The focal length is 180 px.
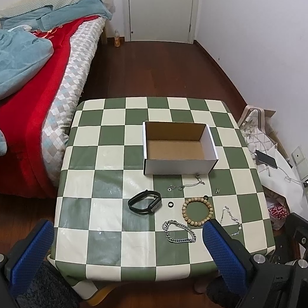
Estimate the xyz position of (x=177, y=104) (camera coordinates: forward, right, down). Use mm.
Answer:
(644, 87, -182)

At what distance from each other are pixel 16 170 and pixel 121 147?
0.41 meters

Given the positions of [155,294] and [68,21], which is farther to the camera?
[68,21]

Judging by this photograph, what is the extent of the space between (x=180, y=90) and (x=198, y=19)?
54.75 inches

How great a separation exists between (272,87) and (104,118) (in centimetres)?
112.0

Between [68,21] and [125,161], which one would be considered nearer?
[125,161]

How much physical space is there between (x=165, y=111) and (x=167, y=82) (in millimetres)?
1046

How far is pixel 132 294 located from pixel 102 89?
1436 mm

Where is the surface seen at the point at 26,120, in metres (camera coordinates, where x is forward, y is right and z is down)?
(0.478, -0.409, -0.118)

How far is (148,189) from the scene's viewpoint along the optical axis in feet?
1.45

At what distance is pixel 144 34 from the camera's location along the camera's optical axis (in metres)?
2.06

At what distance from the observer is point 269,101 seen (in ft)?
3.43

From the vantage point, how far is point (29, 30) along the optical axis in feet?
4.15

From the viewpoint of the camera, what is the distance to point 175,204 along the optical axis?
42.5cm

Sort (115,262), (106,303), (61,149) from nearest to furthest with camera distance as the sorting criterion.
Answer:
(115,262), (61,149), (106,303)

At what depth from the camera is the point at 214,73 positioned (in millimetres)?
1749

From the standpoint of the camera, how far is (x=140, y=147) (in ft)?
1.69

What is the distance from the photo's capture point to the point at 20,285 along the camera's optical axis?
0.05 metres

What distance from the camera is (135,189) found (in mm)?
440

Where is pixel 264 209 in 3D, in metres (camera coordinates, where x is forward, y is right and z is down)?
(0.434, 0.323, 0.150)

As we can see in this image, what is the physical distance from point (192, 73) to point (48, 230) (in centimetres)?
186.8

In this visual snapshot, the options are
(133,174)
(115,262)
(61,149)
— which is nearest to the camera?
(115,262)

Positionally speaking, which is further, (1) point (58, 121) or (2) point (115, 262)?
(1) point (58, 121)
